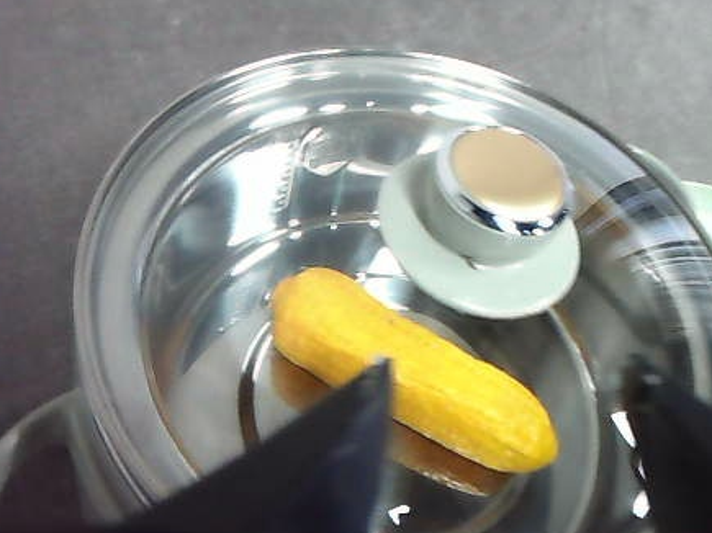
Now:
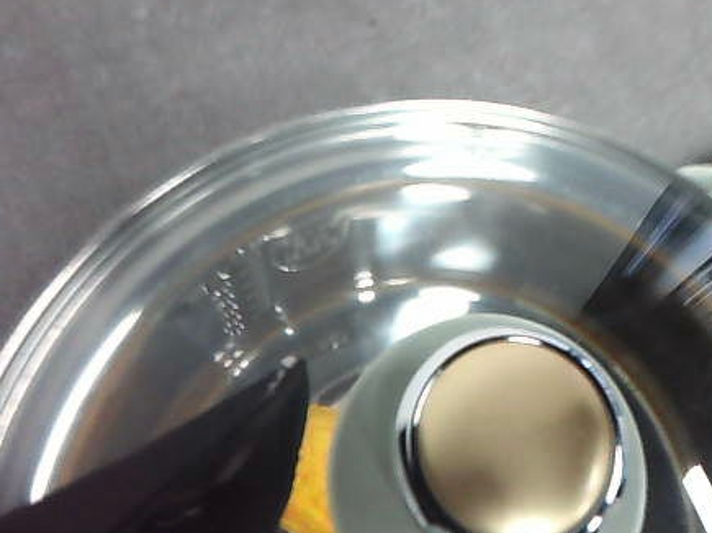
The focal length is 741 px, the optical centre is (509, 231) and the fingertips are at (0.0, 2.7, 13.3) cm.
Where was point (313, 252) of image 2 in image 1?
[336, 162]
